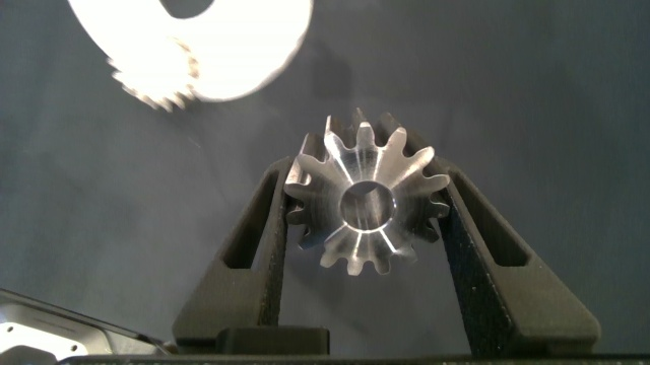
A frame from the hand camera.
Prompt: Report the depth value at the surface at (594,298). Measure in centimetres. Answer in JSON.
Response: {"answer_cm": 29.2}

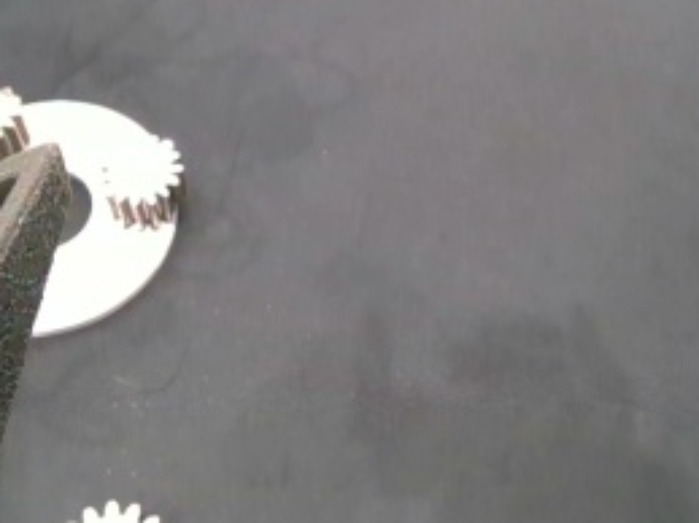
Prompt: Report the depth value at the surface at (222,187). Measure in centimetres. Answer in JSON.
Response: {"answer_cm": 47.4}

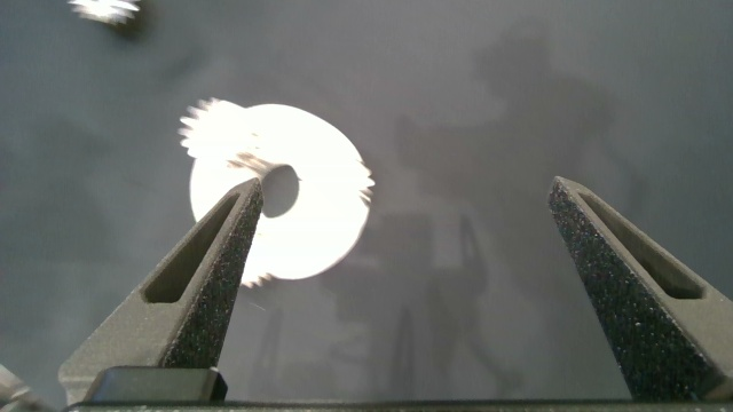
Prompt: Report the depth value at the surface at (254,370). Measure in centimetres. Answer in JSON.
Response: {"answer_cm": 31.4}

